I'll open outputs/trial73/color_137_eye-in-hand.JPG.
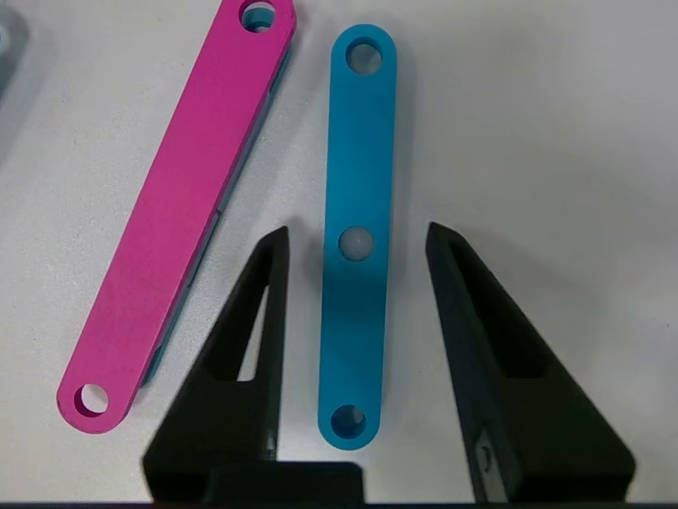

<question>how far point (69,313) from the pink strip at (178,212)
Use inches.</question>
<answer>1.9</answer>
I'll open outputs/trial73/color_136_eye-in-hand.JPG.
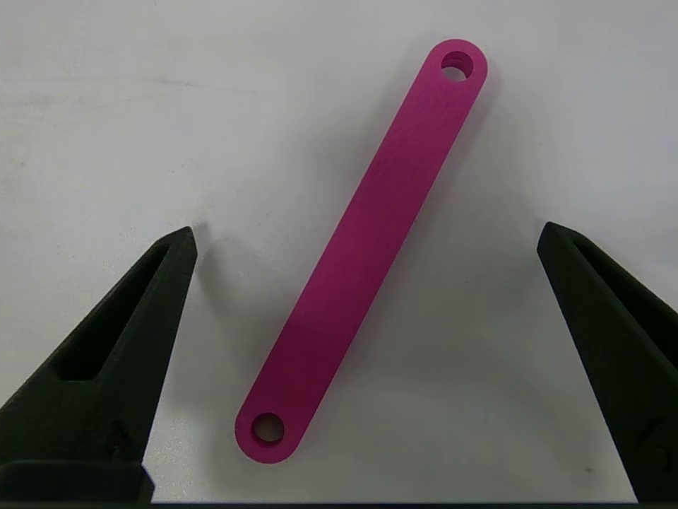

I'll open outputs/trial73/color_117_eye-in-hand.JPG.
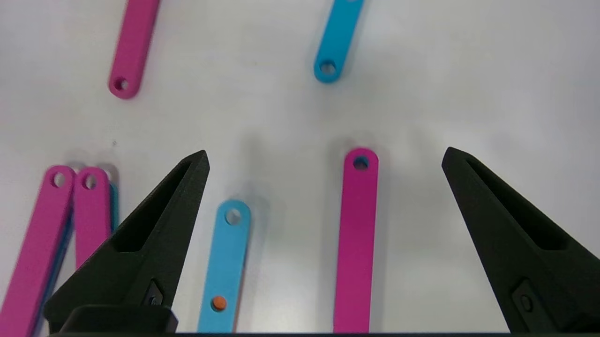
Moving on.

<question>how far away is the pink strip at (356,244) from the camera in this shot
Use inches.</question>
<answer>6.7</answer>
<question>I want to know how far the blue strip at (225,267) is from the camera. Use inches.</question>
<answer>6.8</answer>
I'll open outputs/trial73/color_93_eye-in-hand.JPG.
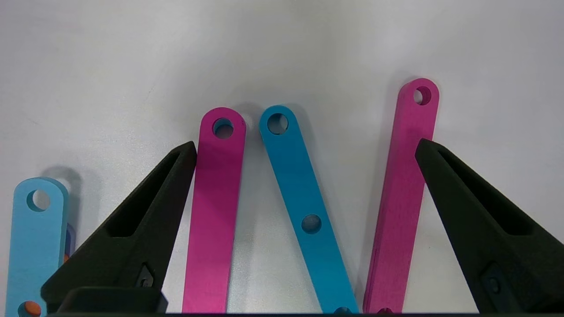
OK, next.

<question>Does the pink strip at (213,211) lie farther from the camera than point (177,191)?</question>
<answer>yes</answer>
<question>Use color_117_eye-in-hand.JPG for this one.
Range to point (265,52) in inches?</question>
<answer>7.7</answer>
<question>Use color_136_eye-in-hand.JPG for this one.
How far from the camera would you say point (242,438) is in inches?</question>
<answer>4.6</answer>
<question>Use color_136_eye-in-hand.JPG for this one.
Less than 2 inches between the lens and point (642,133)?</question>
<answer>no</answer>
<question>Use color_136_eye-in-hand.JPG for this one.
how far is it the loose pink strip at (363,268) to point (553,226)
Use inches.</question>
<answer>2.0</answer>
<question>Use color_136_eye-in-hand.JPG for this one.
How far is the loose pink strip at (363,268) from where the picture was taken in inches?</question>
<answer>4.9</answer>
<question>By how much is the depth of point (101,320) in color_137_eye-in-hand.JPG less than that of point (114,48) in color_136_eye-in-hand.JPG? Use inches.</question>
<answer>0.8</answer>
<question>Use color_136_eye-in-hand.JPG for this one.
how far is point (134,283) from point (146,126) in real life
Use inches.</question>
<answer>2.3</answer>
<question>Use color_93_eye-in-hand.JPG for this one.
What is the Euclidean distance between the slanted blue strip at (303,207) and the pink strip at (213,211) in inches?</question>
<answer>1.6</answer>
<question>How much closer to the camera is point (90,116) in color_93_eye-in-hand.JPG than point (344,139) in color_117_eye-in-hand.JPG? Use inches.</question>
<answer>2.2</answer>
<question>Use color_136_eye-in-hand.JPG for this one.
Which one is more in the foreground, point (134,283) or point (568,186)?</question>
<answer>point (134,283)</answer>
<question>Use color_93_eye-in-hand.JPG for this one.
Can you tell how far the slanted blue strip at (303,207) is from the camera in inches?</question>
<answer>5.4</answer>
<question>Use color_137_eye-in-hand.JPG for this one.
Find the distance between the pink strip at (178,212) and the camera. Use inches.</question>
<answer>4.7</answer>
